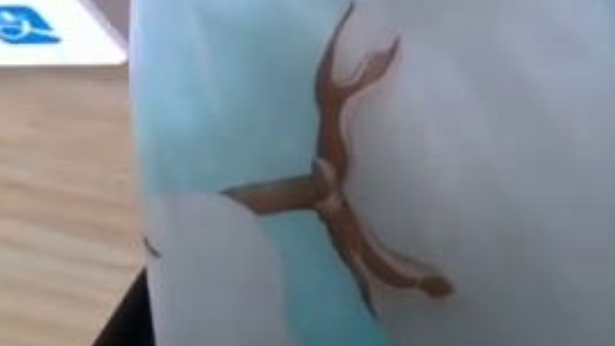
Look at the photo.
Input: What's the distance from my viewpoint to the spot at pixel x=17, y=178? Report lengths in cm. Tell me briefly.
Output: Close to 21.8 cm.
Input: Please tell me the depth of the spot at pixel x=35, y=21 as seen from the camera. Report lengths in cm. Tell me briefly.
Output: The spot at pixel x=35, y=21 sits about 20.0 cm away.
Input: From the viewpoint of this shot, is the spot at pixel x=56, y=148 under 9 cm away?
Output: no
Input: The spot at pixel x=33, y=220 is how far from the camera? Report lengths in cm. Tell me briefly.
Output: 21.4 cm, roughly.
